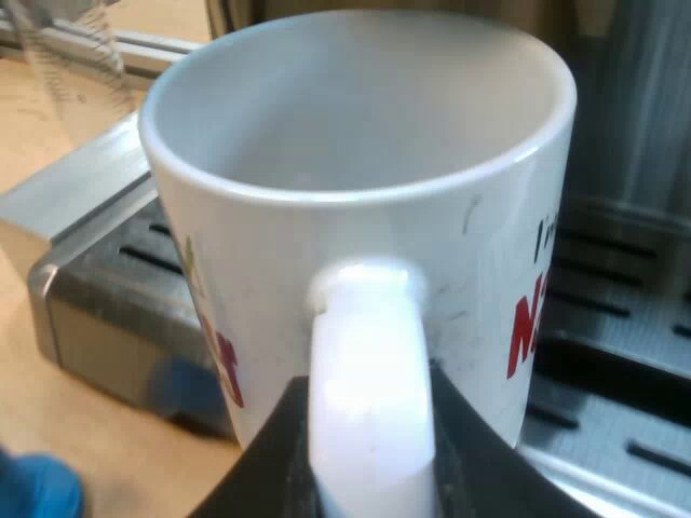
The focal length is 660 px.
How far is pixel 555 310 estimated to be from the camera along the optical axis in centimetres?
20.8

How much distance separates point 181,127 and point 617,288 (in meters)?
0.145

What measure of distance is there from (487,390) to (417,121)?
70mm

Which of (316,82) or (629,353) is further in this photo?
(629,353)

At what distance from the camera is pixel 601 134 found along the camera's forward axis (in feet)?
0.743

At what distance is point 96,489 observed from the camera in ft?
0.786

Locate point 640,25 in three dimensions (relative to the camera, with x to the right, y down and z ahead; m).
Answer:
(0.085, -0.073, 0.197)

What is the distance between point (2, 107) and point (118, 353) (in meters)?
0.339

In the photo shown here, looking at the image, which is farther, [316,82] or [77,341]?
[77,341]

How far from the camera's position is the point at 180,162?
116 mm

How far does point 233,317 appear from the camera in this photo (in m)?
0.124

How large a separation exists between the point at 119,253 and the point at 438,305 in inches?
6.62

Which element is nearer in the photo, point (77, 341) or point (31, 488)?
point (31, 488)

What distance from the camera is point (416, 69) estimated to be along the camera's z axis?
0.161 m

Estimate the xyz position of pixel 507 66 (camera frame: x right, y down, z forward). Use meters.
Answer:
(0.034, -0.045, 0.147)

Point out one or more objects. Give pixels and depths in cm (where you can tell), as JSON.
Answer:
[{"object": "measuring glass", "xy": [76, 54]}, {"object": "white mug", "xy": [355, 163], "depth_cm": 17.7}, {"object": "blue tamper", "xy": [38, 486], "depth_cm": 21.9}]

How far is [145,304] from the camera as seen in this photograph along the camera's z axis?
0.749ft

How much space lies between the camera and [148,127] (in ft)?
0.420
